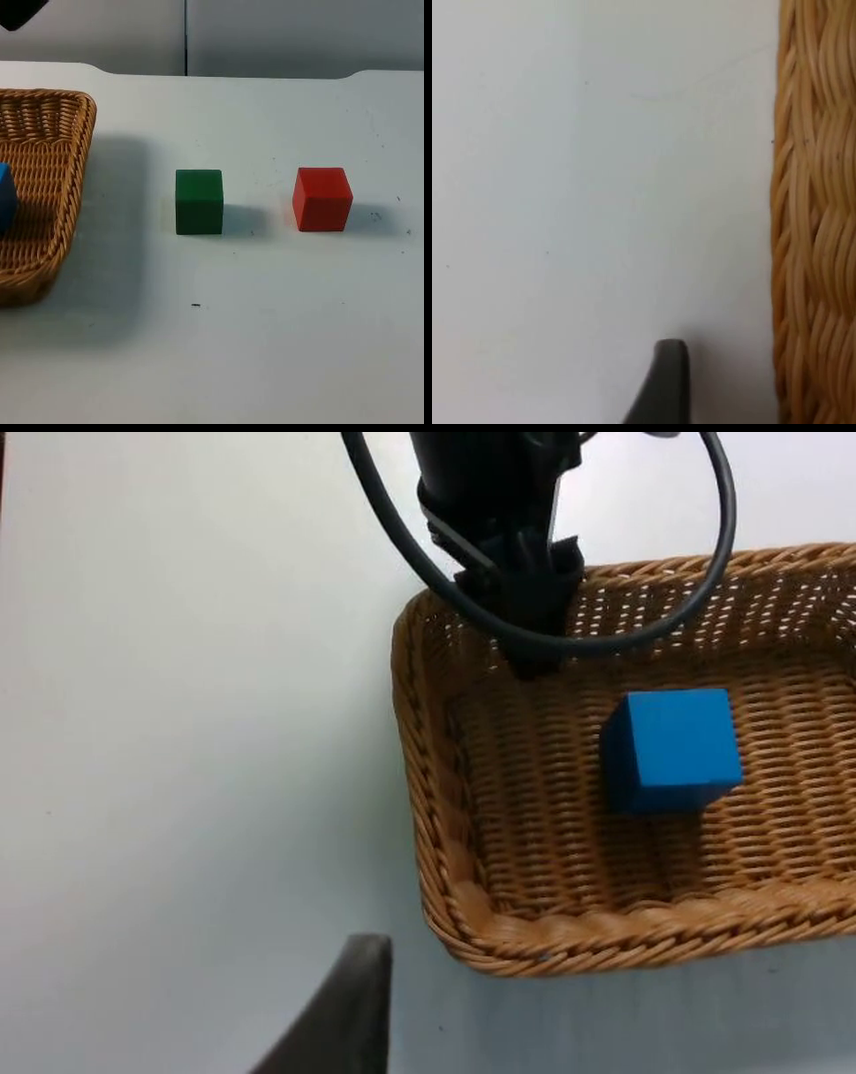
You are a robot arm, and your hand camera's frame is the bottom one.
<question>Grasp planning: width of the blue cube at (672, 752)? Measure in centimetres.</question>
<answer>About 6.8 cm across.</answer>
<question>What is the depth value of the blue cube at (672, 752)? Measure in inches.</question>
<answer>Somewhere near 15.5 in.</answer>
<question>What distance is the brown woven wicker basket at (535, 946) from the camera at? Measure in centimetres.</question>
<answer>Roughly 35.4 cm.</answer>
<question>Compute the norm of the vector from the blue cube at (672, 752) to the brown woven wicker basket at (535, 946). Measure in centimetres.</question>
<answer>The distance is about 11.8 cm.</answer>
